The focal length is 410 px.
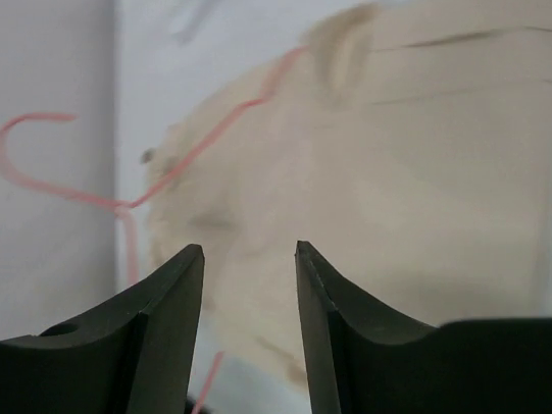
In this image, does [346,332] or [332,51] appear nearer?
[346,332]

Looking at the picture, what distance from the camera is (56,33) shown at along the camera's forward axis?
2.424 feet

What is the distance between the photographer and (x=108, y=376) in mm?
55

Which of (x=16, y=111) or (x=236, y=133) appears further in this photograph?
(x=16, y=111)

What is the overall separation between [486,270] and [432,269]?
38 millimetres

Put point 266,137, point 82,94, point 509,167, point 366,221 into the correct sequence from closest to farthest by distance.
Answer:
point 509,167 < point 366,221 < point 266,137 < point 82,94

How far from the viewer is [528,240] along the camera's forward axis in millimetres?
254

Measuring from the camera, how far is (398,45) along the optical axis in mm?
297

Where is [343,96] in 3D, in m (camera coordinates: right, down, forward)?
(0.053, -0.088, 0.320)

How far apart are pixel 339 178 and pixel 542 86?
0.492 feet

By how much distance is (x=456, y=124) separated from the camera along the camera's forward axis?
284 millimetres

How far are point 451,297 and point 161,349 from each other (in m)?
0.26

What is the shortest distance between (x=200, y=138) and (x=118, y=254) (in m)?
0.39

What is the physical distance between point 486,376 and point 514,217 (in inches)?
10.42

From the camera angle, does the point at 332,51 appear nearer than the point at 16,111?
Yes

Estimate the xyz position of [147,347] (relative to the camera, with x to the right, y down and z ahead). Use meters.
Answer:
(-0.023, 0.025, 0.072)

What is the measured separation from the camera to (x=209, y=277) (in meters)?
0.48

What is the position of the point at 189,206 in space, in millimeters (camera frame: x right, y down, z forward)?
(-107, -1, 495)

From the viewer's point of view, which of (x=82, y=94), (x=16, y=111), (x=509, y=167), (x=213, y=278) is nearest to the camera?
(x=509, y=167)

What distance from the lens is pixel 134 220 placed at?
2.286 ft

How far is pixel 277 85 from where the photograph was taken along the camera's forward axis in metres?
0.37

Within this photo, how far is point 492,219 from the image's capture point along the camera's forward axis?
0.883ft

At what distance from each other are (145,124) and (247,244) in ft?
1.14
